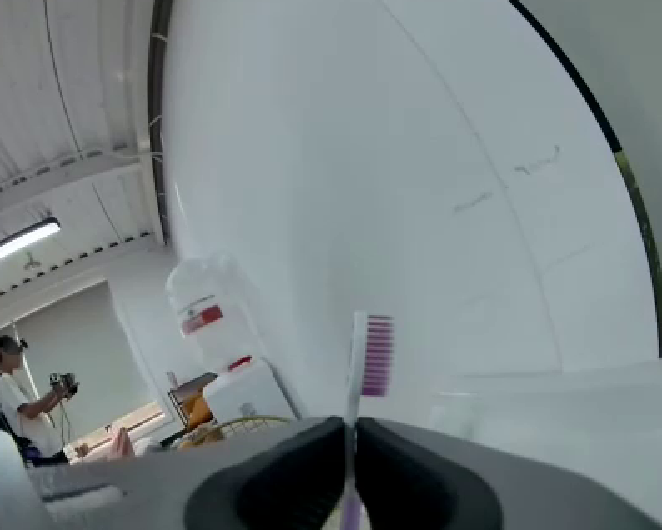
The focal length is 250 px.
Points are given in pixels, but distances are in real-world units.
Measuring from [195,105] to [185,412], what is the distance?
3289 millimetres

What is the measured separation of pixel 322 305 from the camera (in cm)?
50.2

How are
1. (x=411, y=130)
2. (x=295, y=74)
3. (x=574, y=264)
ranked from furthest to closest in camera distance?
(x=295, y=74) → (x=411, y=130) → (x=574, y=264)

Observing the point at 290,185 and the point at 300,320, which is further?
the point at 300,320

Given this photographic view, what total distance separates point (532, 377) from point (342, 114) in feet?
1.28

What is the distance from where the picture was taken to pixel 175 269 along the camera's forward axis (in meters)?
0.95

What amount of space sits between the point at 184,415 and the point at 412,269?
3.64 m

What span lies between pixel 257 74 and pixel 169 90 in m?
1.30

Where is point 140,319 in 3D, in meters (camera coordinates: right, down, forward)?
(-2.697, 0.698, 3.087)

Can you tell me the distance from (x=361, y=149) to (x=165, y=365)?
389.1 centimetres

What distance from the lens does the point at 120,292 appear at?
3.07 metres

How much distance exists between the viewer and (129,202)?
100.86 inches

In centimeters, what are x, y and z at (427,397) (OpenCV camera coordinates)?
(14.6, 20.1, 33.4)

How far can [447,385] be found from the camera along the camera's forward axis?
0.30 metres

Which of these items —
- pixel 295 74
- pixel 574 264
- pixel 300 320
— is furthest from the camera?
pixel 300 320

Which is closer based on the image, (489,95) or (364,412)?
(489,95)

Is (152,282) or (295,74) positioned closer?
(295,74)

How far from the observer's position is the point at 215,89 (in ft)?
2.11

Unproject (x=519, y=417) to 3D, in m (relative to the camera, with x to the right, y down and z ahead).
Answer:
(0.200, 0.160, 0.196)

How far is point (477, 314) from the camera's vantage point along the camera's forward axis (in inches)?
9.47

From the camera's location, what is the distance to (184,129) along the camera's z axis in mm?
1081

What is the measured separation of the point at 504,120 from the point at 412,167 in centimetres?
10.4

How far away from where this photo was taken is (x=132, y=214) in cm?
279.8
